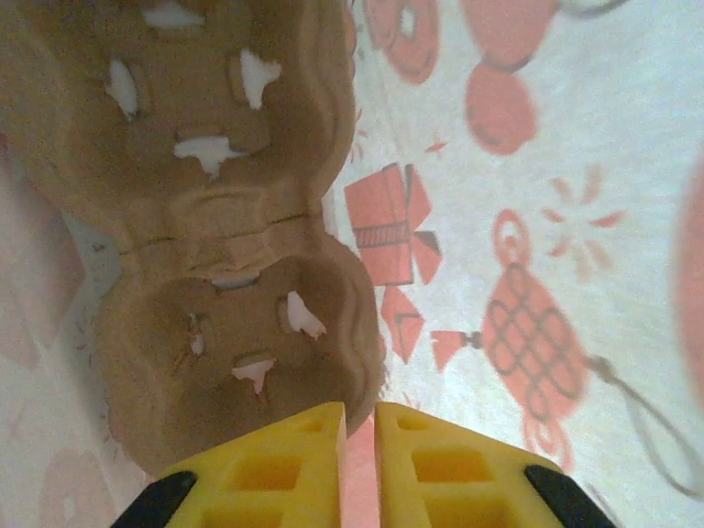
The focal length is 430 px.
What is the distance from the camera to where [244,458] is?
0.229 ft

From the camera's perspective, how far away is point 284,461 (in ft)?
0.233

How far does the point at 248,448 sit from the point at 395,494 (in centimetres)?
2.7

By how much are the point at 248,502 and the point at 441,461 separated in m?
0.032

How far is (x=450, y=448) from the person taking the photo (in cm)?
7.1

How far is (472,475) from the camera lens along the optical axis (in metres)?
0.070

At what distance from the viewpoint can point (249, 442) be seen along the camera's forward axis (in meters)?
0.073

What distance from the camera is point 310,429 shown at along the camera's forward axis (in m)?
0.080

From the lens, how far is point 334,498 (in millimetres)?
61

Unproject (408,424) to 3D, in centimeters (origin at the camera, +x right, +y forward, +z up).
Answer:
(1.0, 8.1, -3.0)

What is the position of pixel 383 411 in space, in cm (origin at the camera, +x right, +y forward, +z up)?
(0.6, 8.4, -2.9)

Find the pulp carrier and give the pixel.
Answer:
(208,230)

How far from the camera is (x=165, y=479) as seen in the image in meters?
0.062
